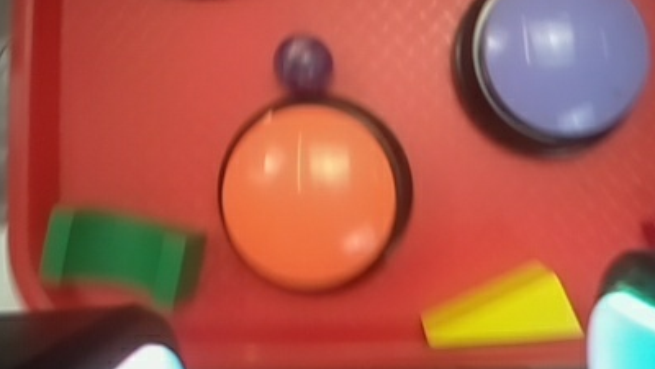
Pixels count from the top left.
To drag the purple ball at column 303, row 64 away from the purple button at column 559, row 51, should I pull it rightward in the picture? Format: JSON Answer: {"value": "no"}
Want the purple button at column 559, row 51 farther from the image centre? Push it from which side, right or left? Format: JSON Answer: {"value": "left"}
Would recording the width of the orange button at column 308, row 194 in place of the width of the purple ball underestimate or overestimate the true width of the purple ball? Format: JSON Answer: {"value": "overestimate"}
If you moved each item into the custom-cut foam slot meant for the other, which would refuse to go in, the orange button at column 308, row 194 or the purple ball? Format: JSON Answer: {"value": "the orange button"}
